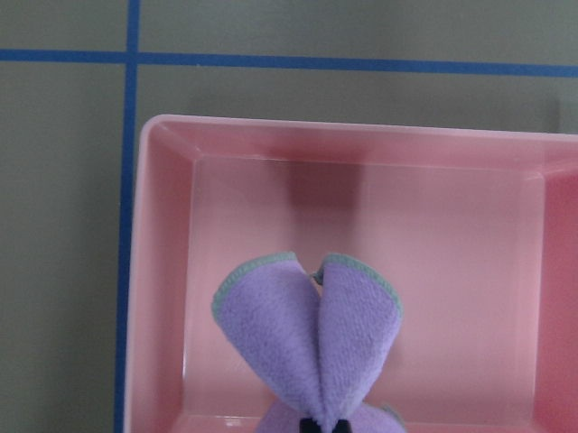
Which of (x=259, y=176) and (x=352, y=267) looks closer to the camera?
(x=352, y=267)

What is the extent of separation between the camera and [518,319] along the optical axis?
35.7 centimetres

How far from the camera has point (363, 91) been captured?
35.8 cm

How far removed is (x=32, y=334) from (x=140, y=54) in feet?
0.844

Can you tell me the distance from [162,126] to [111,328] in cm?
19.4

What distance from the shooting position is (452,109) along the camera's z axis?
14.13 inches

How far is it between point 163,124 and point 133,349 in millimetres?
140

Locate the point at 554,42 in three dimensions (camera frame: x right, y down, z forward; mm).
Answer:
(229, -150, 360)

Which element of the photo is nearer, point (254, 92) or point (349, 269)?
point (349, 269)

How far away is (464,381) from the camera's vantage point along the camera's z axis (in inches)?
14.05

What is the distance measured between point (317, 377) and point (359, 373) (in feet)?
0.054

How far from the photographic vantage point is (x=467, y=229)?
0.357 meters

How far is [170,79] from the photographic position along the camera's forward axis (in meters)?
0.357

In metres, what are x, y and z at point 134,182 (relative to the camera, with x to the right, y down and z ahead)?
(-0.133, -0.028, 0.357)

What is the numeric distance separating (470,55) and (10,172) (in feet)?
1.335

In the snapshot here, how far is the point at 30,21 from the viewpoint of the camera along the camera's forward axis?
1.164 feet

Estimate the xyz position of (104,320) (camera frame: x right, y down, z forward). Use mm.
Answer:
(-159, 91, 357)

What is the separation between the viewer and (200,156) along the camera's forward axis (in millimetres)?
352

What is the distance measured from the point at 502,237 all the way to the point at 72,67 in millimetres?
395

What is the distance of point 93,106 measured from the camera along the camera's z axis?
1.169 ft

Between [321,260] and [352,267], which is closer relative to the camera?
[352,267]
